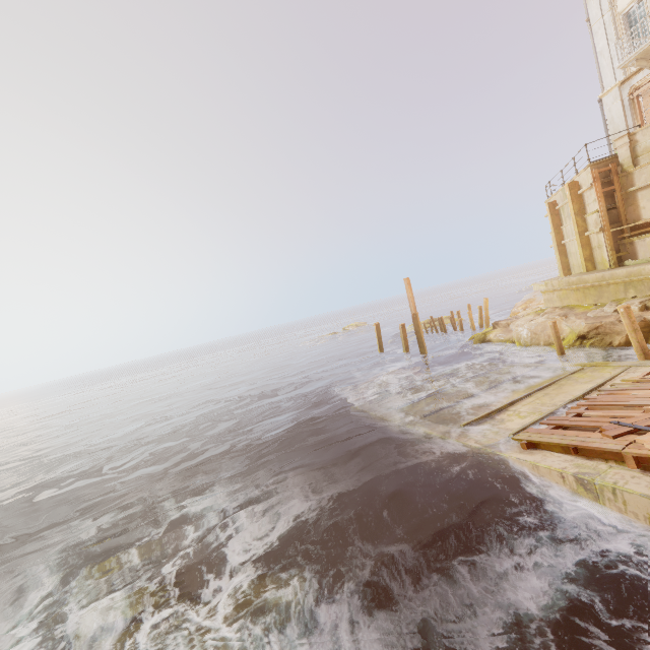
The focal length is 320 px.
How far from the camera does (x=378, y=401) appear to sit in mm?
14211

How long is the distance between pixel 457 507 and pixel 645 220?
49.3 feet

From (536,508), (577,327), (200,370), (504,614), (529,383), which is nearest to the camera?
(504,614)

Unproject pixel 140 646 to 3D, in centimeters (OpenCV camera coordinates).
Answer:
(-292, 509, 514)

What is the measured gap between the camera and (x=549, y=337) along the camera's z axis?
15.5m

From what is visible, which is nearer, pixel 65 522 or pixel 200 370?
pixel 65 522

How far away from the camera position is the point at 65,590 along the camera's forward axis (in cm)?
801

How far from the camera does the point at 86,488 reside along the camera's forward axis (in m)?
14.7

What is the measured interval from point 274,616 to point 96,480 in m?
14.4

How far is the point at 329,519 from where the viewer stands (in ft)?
26.5

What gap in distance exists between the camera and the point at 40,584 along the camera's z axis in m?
8.50

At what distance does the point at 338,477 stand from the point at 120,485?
33.4 ft

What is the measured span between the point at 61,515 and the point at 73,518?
1.03m

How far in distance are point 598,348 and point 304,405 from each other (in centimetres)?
1433

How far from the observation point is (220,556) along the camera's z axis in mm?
7371

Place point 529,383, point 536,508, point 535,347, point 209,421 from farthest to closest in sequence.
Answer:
point 209,421
point 535,347
point 529,383
point 536,508

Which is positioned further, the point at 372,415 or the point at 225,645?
the point at 372,415

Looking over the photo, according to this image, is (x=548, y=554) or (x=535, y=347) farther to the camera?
(x=535, y=347)

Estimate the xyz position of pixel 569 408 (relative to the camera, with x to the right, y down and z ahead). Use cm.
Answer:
(639, 219, 850)

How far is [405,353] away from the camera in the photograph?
2297 cm

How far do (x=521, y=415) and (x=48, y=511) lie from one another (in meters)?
17.8

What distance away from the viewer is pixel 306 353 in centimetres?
4584

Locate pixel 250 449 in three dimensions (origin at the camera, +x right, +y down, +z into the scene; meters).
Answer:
(-3.31, 5.52, 14.42)
